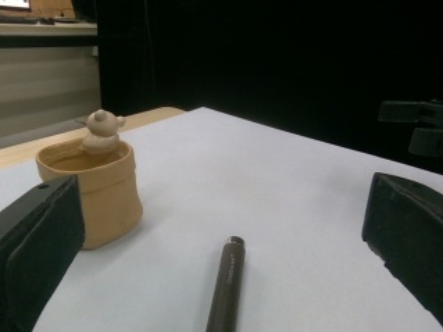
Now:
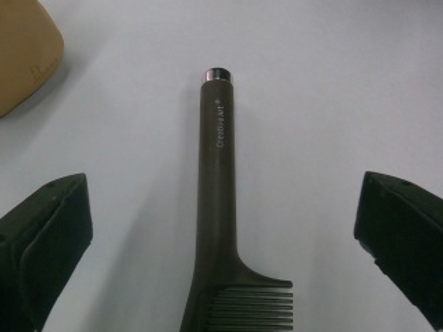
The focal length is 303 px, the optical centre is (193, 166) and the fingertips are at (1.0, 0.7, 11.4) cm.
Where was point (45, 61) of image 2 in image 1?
[129, 220]
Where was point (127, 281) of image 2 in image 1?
out of view
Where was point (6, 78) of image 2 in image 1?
[107, 224]
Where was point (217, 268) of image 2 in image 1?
out of view
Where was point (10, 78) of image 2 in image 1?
[109, 225]
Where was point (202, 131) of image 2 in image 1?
[218, 273]
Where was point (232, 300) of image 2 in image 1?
out of view
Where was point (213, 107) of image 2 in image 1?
[228, 258]
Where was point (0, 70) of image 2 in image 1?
[107, 219]
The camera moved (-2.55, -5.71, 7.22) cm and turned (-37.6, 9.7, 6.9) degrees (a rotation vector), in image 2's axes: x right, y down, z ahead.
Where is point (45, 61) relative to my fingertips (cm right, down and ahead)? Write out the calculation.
Same point in image 1: (129, 220)
Lens distortion: small
With the camera's turn undone = (129, 220) rotated by (37.6, -9.7, -6.9) degrees = (56, 18)
Disparity in y = 18 - 61 = -43 px
Pixels from centre = 18 - 166 = -148 px
Depth = (focal length × move down - pixels from centre × move ahead) / disparity = (303 × (-5.71) - (-148) × 7.22) / (-43) = (-1730.13 - (-1068.56)) / (-43) = -661.57 / (-43) = 15.4 cm
Right of the camera ≈ -7.6 cm
Down from the camera ≈ -5.4 cm
From the fingertips = (right, down, depth) - fingertips = (-7.6, -5.4, 15.4) - (1.0, 0.7, 11.4) = (-8.6, -6.1, 4.0) cm
Between the fingers? no
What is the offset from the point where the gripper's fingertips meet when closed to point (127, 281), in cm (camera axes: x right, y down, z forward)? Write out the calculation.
Same point in image 1: out of view, so can't triangulate
Depth ≈ 13.5 cm
Right of the camera = (x - centre x) × depth / focal length = (127 - 193) × 13.5 / 303 = -2.9 cm
Down from the camera = (y - centre y) × depth / focal length = (281 - 166) × 13.5 / 303 = 5.1 cm
From the fingertips = (right, down, depth) - fingertips = (-2.9, 5.1, 13.5) - (1.0, 0.7, 11.4) = (-3.9, 4.4, 2.1) cm
Between the fingers? no
